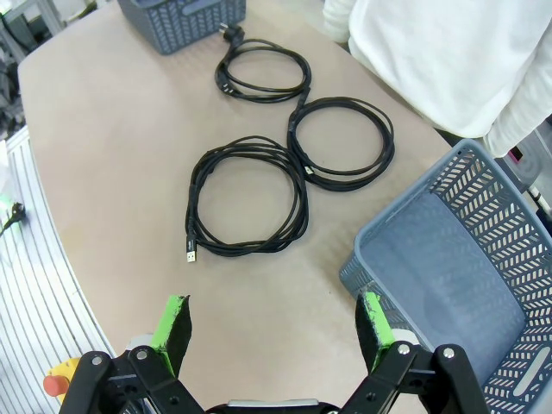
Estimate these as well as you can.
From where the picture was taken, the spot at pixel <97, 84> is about 50.6 cm away.
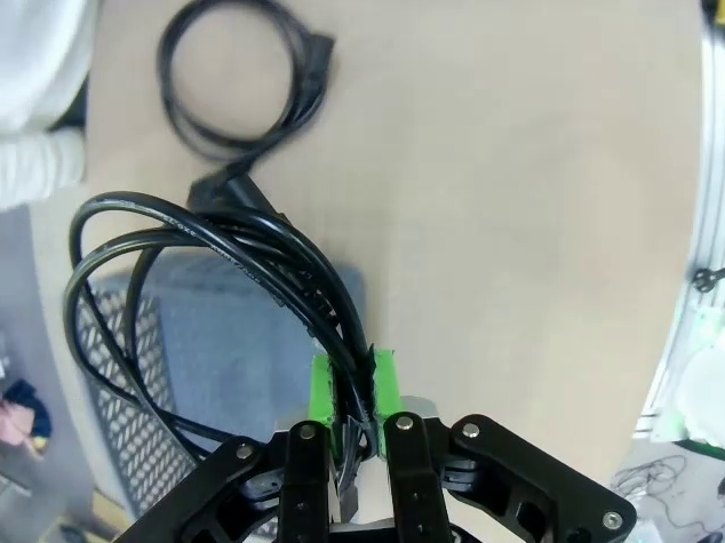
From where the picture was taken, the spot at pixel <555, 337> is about 34.9 cm away.
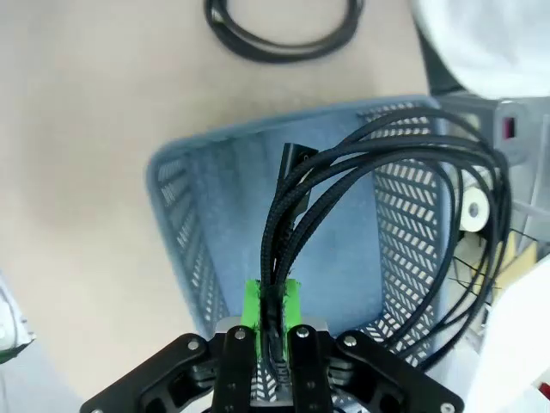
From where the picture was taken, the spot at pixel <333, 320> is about 39.4 cm away.
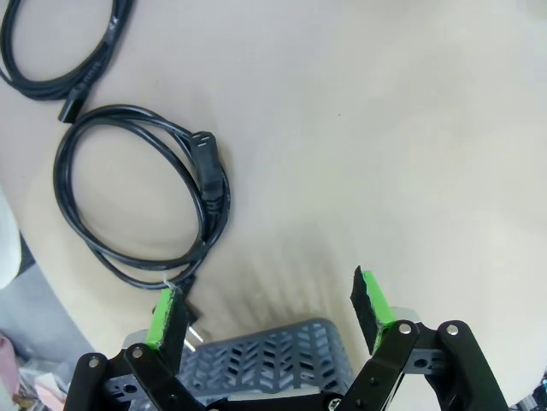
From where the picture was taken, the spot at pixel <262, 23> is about 19.5 cm away.
